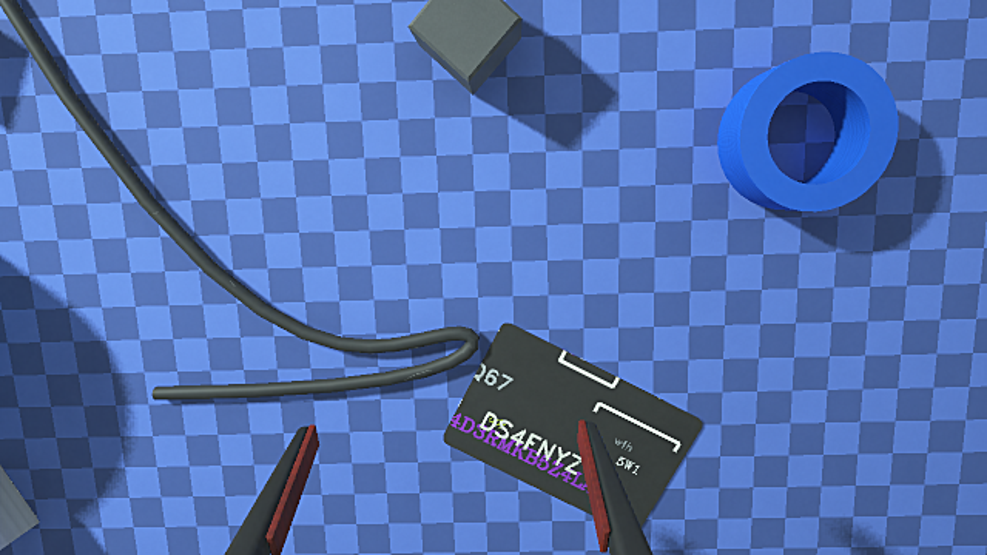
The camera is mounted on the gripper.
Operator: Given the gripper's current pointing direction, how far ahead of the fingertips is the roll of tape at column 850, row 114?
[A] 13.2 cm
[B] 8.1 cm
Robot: [B] 8.1 cm
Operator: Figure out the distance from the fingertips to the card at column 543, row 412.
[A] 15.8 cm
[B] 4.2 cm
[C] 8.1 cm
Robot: [C] 8.1 cm
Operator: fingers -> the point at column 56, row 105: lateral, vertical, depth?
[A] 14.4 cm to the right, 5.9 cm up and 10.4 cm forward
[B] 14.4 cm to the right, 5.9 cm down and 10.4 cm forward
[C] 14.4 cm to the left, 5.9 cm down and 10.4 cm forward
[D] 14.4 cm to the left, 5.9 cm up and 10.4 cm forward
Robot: [D] 14.4 cm to the left, 5.9 cm up and 10.4 cm forward
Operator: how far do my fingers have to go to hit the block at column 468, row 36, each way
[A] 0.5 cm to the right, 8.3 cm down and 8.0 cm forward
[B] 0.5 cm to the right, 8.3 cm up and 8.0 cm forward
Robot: [B] 0.5 cm to the right, 8.3 cm up and 8.0 cm forward
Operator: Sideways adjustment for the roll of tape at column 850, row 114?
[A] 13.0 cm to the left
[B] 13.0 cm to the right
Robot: [B] 13.0 cm to the right
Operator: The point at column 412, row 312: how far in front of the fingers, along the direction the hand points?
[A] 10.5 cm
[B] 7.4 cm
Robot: [B] 7.4 cm
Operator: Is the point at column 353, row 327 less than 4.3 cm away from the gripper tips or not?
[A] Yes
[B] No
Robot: [B] No
